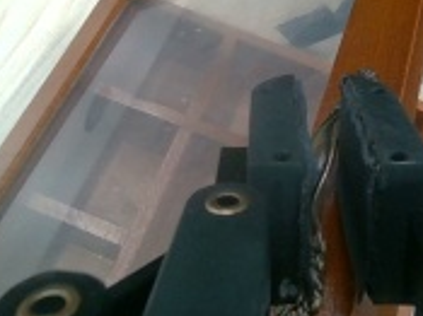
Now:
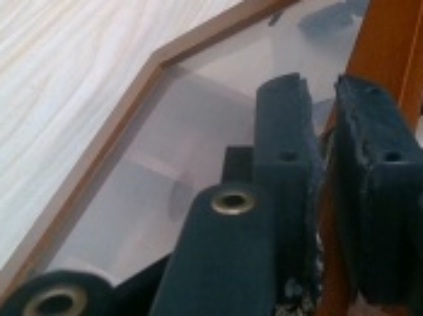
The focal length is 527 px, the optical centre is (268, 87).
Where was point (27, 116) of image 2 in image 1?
out of view
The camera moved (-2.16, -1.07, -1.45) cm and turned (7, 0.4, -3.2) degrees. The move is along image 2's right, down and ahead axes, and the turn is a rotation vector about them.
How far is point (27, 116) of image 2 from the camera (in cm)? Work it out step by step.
Same point in image 1: out of view, so can't triangulate
Depth by eye ≈ 33.6 cm
